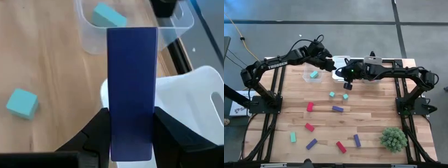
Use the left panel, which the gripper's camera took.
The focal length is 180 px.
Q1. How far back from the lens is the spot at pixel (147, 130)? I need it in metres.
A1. It's roughly 0.096 metres from the lens.

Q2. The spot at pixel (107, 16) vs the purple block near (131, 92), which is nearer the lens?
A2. That's the purple block near (131, 92).

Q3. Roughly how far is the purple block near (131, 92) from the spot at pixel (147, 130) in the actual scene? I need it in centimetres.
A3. Just about 2.2 centimetres.

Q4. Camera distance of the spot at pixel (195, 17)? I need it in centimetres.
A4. Somewhere near 189.5 centimetres.

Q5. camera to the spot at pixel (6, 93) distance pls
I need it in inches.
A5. Maybe 10.1 inches.

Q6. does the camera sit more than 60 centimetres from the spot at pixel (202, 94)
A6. no

